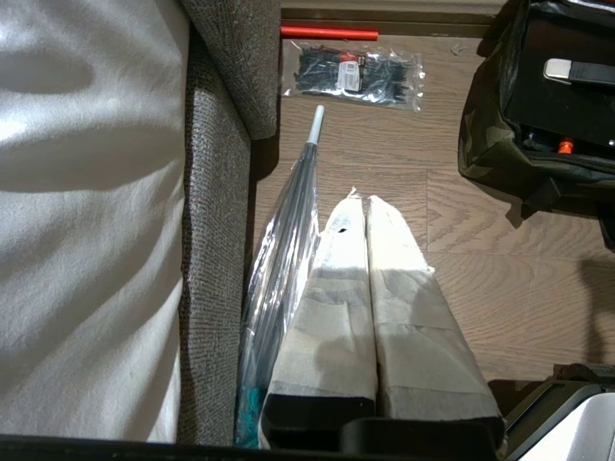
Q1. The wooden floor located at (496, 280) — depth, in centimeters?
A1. 64.4 cm from the camera.

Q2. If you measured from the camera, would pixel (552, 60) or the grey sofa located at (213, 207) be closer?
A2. Should be the grey sofa located at (213, 207).

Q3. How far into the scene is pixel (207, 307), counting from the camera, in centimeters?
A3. It's roughly 38.5 cm from the lens.

